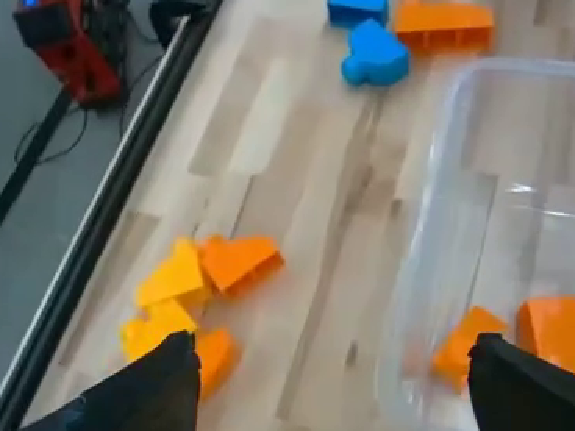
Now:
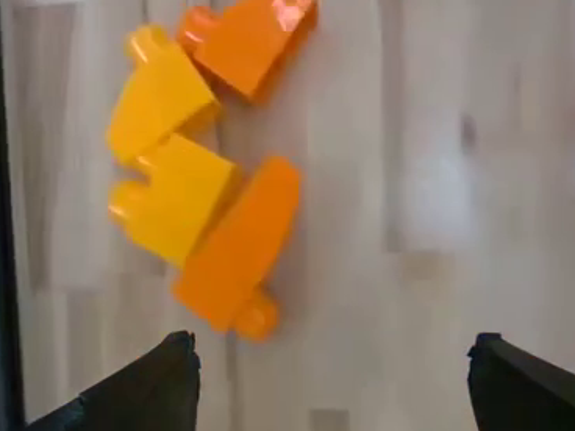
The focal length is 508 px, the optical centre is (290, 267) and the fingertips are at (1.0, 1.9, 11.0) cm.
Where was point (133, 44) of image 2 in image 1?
[176, 245]
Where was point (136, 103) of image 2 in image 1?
[160, 275]
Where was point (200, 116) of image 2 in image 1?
[192, 294]
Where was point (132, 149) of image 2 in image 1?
[147, 300]
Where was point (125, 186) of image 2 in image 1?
[134, 319]
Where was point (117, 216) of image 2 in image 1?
[124, 334]
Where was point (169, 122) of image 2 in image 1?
[172, 292]
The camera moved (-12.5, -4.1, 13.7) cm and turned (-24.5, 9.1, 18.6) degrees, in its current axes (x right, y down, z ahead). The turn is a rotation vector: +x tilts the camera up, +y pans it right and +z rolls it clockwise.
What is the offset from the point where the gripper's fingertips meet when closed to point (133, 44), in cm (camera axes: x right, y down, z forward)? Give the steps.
Same point in image 1: (176, 245)
Lens distortion: small
Corrected for the turn = (176, 245) rotated by (24.5, -9.1, -18.6) degrees = (30, 66)
Shift in x = 30 − 133 = -103 px
Pixels from centre = 30 − 290 = -260 px
Depth = (focal length × move right − pixels from centre × move ahead) ÷ shift = (508 × (-12.5) − (-260) × 13.7) ÷ (-103) = (-6350 − (-3562)) ÷ (-103) = -2788 ÷ (-103) = 27.1 cm
Right of the camera = (x − centre x) × depth ÷ focal length = (133 − 290) × 27.1 ÷ 508 = -8.4 cm
Down from the camera = (y − centre y) × depth ÷ focal length = (44 − 267) × 27.1 ÷ 508 = -11.9 cm
Offset = (right, down, depth) − fingertips = (-8.4, -11.9, 27.1) − (1.0, 1.9, 11.0) = (-9.4, -13.8, 16.1) cm
Is that point where the fingertips would close? no
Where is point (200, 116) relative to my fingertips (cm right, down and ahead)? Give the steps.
Same point in image 1: (192, 294)
Lens distortion: small
Corrected for the turn = (192, 294) rotated by (24.5, -9.1, -18.6) degrees = (74, 116)
Shift in x = 74 − 200 = -126 px
Pixels from centre = 74 − 290 = -216 px
Depth = (focal length × move right − pixels from centre × move ahead) ÷ shift = (508 × (-12.5) − (-216) × 13.7) ÷ (-126) = (-6350 − (-2959.2)) ÷ (-126) = -3390.8 ÷ (-126) = 26.9 cm
Right of the camera = (x − centre x) × depth ÷ focal length = (200 − 290) × 26.9 ÷ 508 = -4.8 cm
Down from the camera = (y − centre y) × depth ÷ focal length = (116 − 267) × 26.9 ÷ 508 = -8.0 cm
Offset = (right, down, depth) − fingertips = (-4.8, -8.0, 26.9) − (1.0, 1.9, 11.0) = (-5.8, -9.9, 15.9) cm
Is that point where the fingertips would close? no
